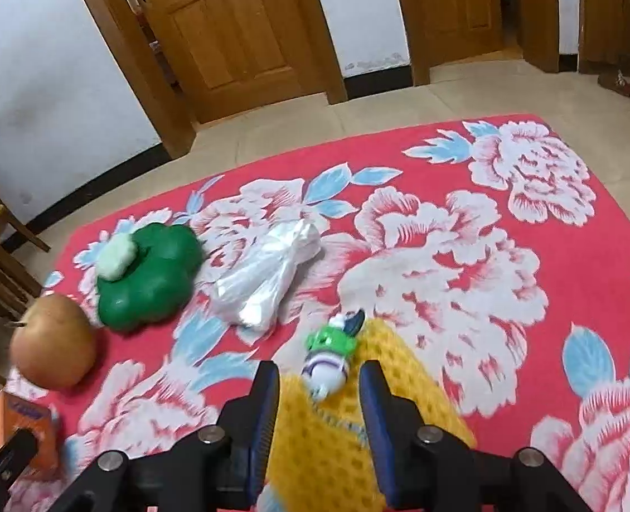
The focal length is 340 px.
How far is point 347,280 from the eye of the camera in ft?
0.65

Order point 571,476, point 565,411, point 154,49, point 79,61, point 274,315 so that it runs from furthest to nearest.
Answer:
point 154,49
point 79,61
point 274,315
point 565,411
point 571,476

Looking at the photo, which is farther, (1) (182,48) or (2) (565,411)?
(1) (182,48)

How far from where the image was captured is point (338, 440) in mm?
126

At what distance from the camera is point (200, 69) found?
1.68 m

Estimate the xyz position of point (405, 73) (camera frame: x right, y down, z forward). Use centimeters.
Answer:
(45.3, -94.1, 153.3)

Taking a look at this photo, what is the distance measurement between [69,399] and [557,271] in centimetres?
34.0

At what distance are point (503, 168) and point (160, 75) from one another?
186.9 centimetres

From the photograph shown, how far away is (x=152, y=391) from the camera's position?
180 mm

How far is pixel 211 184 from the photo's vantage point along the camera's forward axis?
0.32m

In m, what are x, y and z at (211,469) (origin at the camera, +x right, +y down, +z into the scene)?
(-0.024, 0.049, 0.065)

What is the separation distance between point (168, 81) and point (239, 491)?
200.9cm

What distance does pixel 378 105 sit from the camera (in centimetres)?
151.5

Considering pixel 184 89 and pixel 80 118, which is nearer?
pixel 80 118

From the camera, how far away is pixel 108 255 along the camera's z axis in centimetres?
21.9

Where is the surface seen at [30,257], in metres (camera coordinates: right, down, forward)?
(-1.876, -0.039, 1.691)

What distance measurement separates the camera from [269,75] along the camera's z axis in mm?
1705

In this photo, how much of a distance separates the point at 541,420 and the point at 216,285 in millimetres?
174

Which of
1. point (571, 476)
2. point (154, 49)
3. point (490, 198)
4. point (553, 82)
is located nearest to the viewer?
point (571, 476)

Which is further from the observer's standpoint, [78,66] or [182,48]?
[182,48]

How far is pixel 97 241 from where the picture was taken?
0.33m

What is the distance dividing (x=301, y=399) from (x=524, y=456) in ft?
0.33

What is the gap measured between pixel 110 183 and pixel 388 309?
6.845 feet
